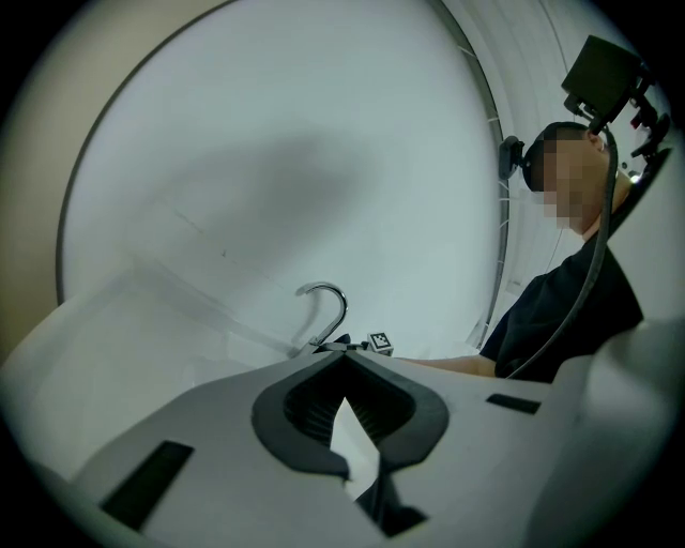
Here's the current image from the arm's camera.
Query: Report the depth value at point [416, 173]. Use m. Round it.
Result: 0.54 metres
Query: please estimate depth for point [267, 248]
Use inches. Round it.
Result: 15 inches
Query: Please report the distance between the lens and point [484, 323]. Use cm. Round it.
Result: 333 centimetres
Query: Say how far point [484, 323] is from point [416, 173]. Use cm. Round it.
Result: 473 centimetres
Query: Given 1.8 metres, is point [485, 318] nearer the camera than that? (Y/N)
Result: N
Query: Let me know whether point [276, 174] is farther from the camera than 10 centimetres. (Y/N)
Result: Y
